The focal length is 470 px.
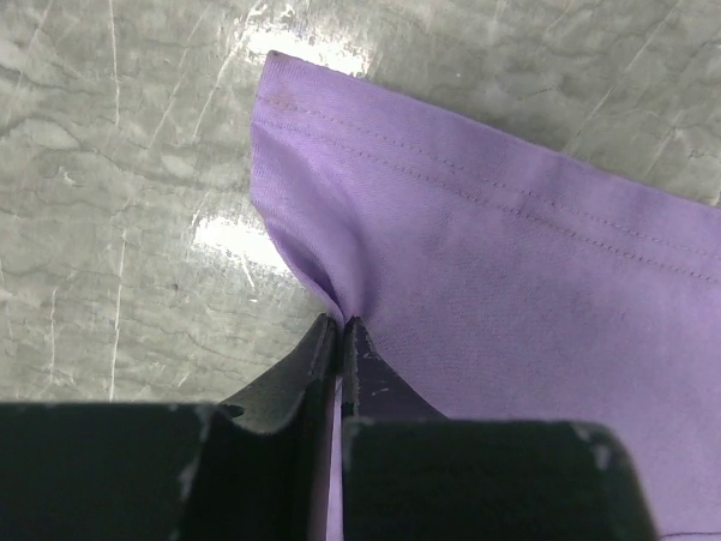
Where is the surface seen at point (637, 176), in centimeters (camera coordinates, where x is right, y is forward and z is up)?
(7.8, 13.1, 2.6)

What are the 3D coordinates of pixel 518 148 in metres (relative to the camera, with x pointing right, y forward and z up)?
(0.044, 0.129, 0.034)

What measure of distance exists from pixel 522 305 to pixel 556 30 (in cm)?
7.7

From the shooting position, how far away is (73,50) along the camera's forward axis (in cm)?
13.2

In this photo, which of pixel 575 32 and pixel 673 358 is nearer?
pixel 575 32

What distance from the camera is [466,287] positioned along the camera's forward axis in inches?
5.65

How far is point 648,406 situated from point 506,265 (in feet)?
0.224

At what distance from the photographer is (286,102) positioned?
13.1cm

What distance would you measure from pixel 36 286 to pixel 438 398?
141 mm

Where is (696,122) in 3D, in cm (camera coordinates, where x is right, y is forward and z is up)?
(9.1, 12.5, 4.0)

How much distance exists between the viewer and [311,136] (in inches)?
5.22

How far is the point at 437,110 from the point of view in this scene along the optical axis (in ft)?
0.420

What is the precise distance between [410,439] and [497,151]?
0.113 meters

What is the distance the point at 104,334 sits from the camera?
16.2 centimetres

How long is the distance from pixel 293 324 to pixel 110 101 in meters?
0.086

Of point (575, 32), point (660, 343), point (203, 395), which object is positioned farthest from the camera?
point (203, 395)

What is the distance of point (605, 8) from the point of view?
4.65 inches

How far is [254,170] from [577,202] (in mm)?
93

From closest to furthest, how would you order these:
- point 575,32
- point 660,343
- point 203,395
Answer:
point 575,32
point 660,343
point 203,395

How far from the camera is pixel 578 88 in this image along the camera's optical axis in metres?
0.125

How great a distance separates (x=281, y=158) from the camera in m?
0.135

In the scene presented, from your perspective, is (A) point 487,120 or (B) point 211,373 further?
(B) point 211,373
